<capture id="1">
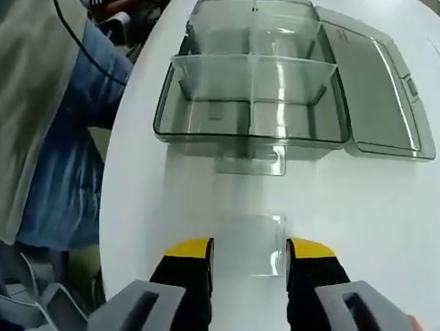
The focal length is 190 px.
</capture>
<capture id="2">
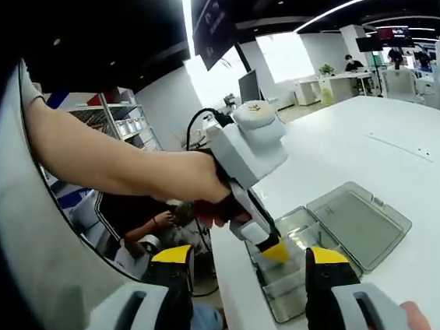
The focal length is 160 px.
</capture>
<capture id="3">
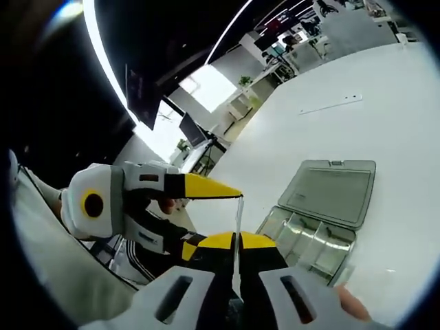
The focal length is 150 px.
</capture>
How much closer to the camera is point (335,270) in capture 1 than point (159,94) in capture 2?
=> 379.8 centimetres.
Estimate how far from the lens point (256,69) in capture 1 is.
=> Around 11.4 centimetres.
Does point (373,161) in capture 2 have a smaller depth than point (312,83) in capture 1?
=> No.
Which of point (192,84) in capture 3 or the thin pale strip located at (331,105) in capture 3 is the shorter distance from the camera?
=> The thin pale strip located at (331,105) in capture 3.
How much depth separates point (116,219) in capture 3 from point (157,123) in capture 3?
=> Around 366.5 centimetres.
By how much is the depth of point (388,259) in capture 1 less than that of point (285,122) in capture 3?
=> 44.2 centimetres.
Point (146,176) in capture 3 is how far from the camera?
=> Around 12.6 centimetres.
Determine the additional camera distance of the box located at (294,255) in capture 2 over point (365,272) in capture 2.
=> Around 11.6 centimetres.
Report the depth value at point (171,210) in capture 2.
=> Around 108.6 centimetres.
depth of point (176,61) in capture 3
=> Around 292.5 centimetres.
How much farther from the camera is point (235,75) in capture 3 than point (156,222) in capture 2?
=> 376.2 centimetres.
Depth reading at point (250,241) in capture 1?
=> Around 12.9 centimetres.
